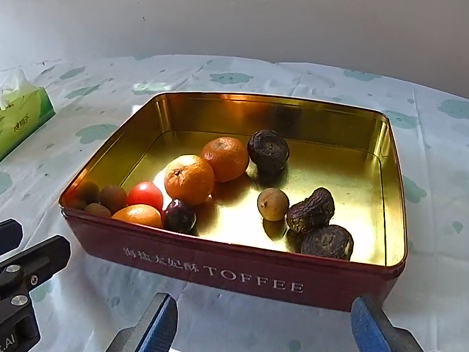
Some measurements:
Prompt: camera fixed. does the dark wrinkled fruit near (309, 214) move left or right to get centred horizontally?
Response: left

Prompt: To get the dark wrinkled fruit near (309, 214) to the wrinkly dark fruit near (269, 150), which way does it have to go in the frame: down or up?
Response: up

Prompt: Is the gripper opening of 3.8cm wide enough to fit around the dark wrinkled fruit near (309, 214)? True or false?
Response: true

